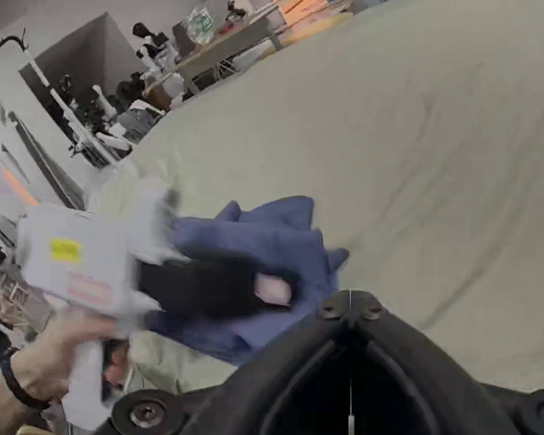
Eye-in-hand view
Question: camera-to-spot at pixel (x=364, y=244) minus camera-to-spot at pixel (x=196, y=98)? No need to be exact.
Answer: -106 centimetres

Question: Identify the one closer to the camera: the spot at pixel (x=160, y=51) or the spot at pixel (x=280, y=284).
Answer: the spot at pixel (x=280, y=284)

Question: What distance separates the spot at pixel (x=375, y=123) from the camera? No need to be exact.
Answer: 34 centimetres

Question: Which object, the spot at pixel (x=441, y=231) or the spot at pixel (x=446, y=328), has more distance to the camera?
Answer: the spot at pixel (x=441, y=231)

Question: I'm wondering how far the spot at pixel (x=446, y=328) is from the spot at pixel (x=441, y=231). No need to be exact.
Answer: 8 centimetres

